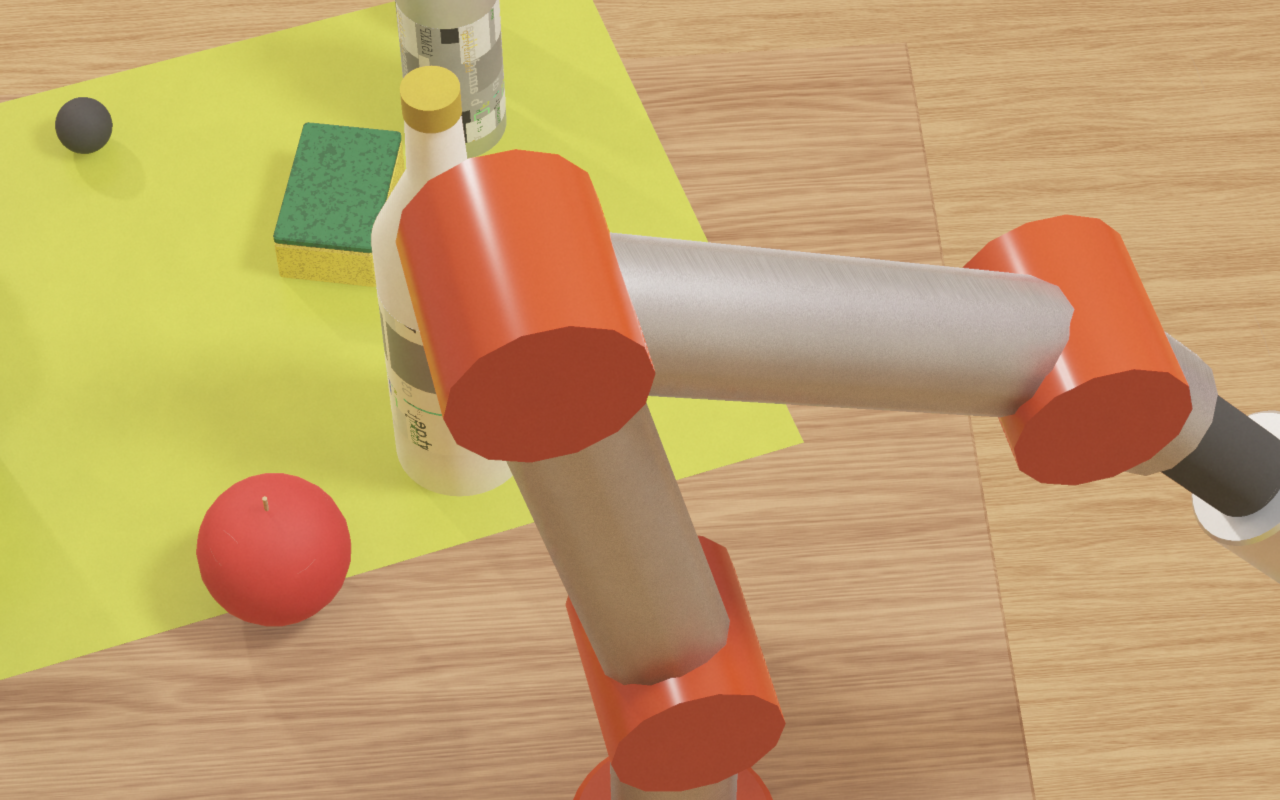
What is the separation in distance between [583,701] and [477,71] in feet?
1.33

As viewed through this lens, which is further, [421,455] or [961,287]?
[421,455]

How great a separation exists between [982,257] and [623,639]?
9.31 inches

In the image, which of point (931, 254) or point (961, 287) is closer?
point (961, 287)

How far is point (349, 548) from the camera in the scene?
165.9 centimetres

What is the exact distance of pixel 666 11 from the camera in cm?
320.1

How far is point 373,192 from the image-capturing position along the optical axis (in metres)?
1.82

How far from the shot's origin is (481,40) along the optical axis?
180.7 centimetres

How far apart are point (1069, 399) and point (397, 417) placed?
49.4 cm

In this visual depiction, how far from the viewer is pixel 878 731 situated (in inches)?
64.51

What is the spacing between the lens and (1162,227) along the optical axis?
3022mm

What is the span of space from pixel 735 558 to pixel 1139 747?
1061 mm

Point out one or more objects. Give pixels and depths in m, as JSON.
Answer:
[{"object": "ball", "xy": [83, 125], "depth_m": 1.859}]

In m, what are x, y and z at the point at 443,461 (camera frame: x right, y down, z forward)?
(-0.110, 0.034, 1.705)

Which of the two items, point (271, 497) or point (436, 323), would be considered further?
point (271, 497)

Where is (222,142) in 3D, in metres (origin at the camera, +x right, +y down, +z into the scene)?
(-0.259, -0.160, 1.891)

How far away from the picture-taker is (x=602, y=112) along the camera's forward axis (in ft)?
6.25

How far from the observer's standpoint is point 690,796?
1479 millimetres
